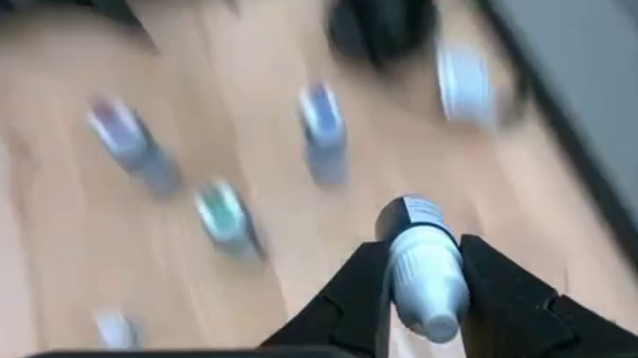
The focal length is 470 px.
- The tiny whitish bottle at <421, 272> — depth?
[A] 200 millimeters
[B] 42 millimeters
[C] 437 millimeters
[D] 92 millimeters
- D
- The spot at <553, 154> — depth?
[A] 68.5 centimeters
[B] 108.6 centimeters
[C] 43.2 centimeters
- C
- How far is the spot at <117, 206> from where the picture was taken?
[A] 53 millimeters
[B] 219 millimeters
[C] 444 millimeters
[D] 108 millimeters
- C
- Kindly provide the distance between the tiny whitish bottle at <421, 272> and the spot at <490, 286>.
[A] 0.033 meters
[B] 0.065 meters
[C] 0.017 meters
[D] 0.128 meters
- C
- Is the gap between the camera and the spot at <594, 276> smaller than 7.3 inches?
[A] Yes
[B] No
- B
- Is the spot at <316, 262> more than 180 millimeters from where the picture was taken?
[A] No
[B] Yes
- B
